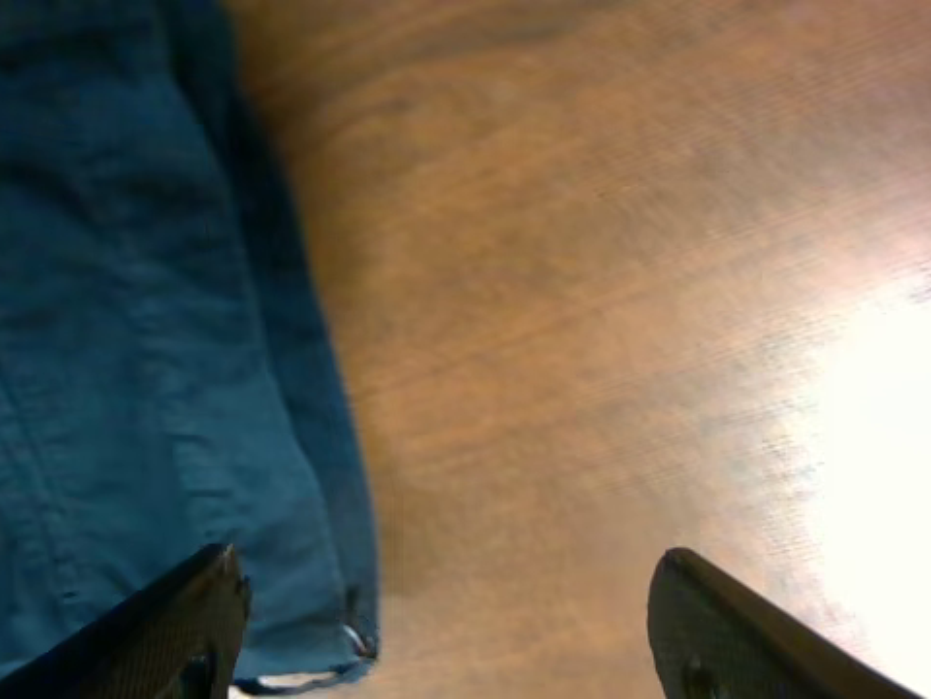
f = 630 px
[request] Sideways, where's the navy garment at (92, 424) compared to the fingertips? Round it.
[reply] Left 12 cm.
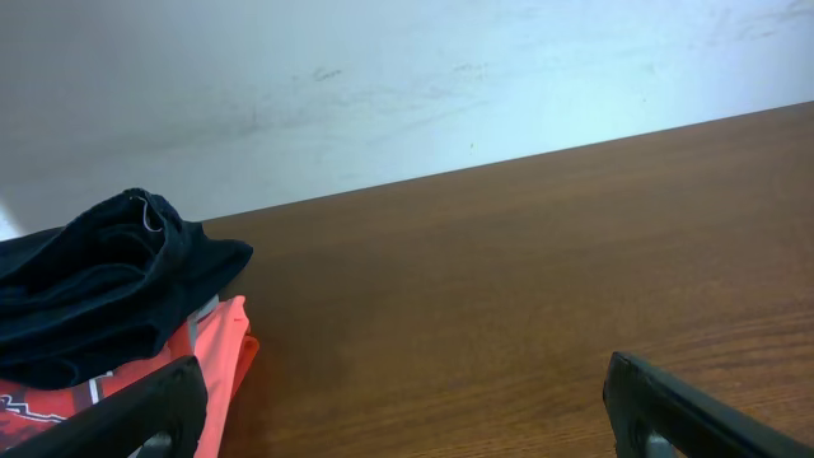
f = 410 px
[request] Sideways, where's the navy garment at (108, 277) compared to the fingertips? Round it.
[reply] Left 16 cm.
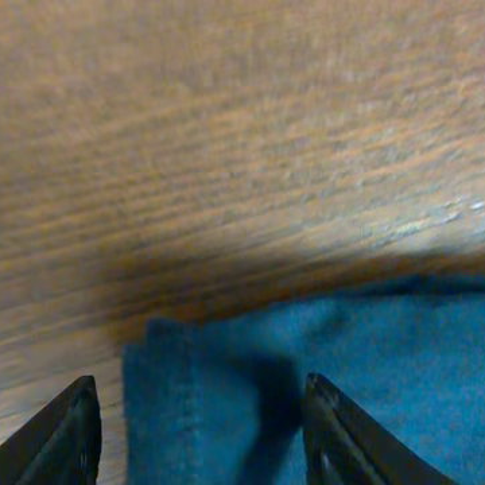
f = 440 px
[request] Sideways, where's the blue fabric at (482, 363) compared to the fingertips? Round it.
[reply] Right 8 cm.
